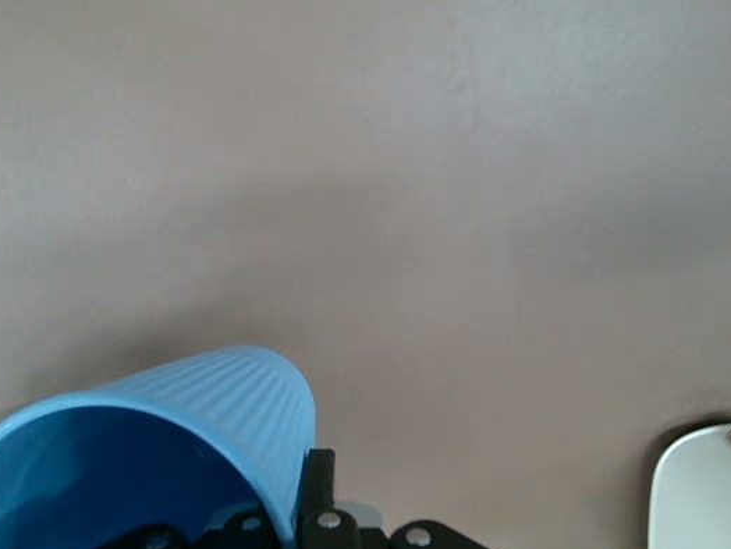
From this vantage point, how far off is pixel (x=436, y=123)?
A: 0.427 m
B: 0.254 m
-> A
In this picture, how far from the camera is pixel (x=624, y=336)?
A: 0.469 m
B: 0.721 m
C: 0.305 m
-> A
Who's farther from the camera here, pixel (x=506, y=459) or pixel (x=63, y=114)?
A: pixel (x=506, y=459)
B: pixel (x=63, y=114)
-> A
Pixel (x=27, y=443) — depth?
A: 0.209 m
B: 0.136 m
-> B
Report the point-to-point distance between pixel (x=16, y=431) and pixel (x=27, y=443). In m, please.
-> 0.010 m
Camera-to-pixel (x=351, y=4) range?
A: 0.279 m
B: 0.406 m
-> B
